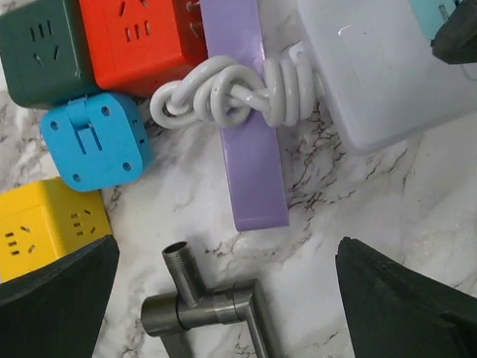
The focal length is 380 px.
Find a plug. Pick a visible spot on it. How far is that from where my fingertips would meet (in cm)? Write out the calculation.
Where the fingertips would meet: at (228, 248), depth ≈ 14.9 cm
Plug: at (96, 139), depth ≈ 24.1 cm
Ahead = object depth - fingertip depth = 24.1 - 14.9 = 9.2 cm
Right of the fingertips ≈ -8.7 cm
Down from the fingertips ≈ -5.7 cm
Straight-line distance = √(ahead² + right² + down²) = √(9.2² + (-8.7)² + (-5.7)²) = 13.9 cm
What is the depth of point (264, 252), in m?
0.269
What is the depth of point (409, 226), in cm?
24.1
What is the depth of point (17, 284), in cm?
9.6
